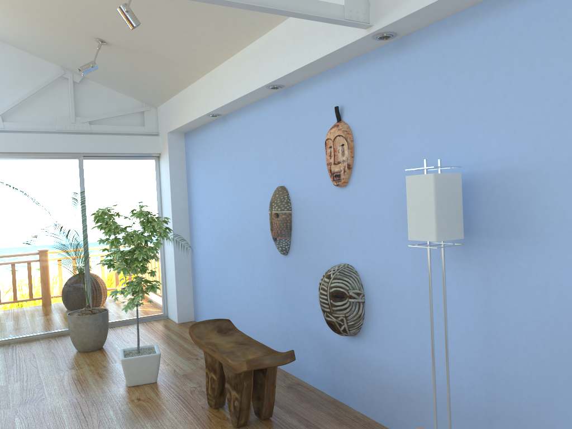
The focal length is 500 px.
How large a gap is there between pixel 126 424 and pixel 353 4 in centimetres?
281

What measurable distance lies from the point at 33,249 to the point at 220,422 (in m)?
3.34

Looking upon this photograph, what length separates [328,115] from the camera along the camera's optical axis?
3.25 metres

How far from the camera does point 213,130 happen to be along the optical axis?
5.00 metres

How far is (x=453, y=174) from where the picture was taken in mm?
2222

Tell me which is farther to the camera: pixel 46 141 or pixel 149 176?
pixel 149 176

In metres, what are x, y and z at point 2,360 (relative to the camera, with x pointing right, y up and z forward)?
(-2.65, -1.36, 4.63)

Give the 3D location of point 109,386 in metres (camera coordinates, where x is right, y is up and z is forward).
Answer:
(-1.36, -1.32, 3.81)

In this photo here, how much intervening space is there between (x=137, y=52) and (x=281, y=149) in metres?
1.75

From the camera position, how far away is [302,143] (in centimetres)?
355

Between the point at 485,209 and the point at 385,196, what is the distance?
26.5 inches

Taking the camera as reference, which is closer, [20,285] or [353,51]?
[353,51]

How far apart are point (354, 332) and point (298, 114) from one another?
5.18 ft

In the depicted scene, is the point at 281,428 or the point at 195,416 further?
the point at 195,416

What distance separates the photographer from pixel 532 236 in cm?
205

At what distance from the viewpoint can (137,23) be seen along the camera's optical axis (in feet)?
10.7

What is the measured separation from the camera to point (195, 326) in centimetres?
358

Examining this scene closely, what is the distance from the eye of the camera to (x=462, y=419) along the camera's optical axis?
2420 millimetres

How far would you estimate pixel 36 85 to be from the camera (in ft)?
17.6

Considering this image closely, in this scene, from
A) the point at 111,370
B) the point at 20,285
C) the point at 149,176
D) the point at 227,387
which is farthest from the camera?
the point at 149,176

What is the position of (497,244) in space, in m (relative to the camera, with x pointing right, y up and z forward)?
(0.94, -0.13, 2.20)

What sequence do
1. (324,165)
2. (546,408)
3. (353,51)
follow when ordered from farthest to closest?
(324,165) > (353,51) > (546,408)

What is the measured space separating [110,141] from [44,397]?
9.73ft
